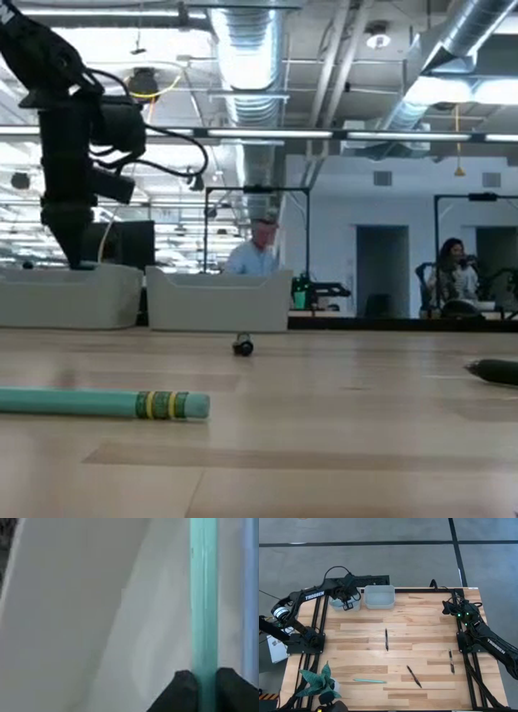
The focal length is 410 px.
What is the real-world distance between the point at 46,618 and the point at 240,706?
0.103m

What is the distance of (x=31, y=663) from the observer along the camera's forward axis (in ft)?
0.560

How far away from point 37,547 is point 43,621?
3.4 cm

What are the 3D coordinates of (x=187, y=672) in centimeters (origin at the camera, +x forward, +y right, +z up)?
(10.6, 1.5, -1.5)

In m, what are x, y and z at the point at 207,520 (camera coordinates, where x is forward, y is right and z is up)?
(0.097, 0.019, 0.023)

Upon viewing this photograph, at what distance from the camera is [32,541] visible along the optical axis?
5.45 inches

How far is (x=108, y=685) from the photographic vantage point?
0.227 m

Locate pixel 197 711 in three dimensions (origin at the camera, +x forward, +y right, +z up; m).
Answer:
(0.090, 0.015, -0.022)

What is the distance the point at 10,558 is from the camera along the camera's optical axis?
0.137 m

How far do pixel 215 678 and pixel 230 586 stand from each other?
9.3 centimetres

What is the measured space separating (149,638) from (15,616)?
0.079 m

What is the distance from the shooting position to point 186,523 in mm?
188

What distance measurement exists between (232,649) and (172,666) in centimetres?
3.3

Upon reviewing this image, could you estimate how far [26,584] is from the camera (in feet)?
0.479

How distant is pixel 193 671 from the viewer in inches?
4.00

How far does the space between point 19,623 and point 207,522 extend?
85 mm

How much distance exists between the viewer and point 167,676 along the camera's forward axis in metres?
0.209

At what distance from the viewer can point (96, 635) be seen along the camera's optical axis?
0.209 meters
